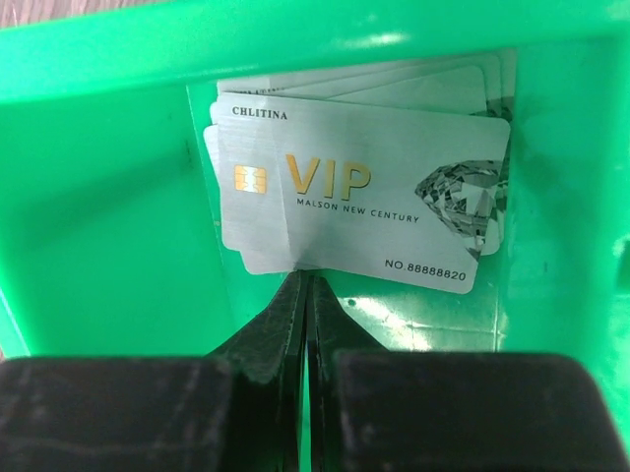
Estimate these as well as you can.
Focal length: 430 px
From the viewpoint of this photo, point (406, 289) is 143 mm away.
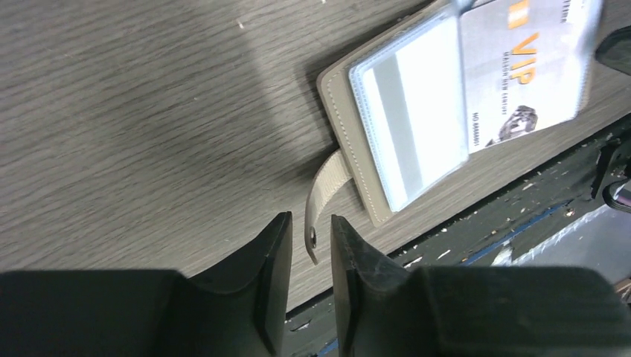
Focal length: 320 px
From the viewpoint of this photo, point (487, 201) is 257 mm away.
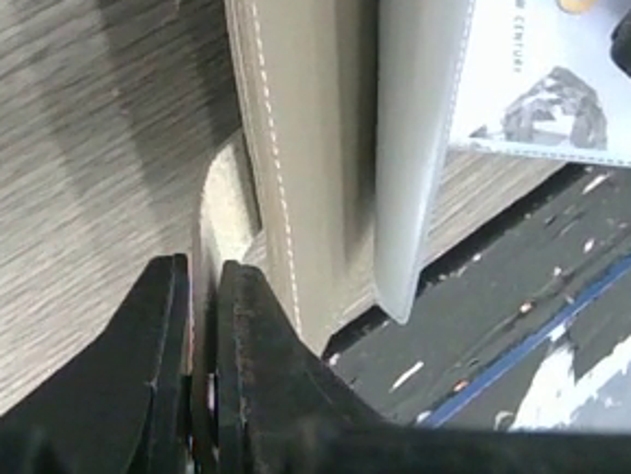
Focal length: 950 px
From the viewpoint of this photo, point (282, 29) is 145 mm away.
